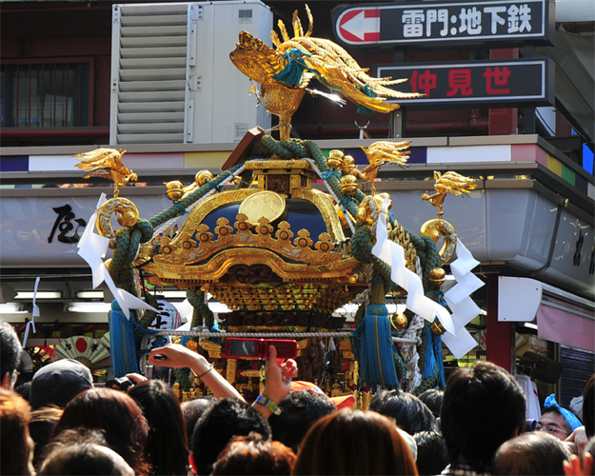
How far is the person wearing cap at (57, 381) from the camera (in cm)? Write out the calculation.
Endpoints: (29, 404), (85, 365)
True span ≈ 30.0 cm
Apparent span = √((85 − 29)² + (404 − 365)²) = 68 px
Focal length ≈ 1700 px
Depth = focal length × true span / apparent span = 1700 × 30.0 / 68 = 750.0 cm
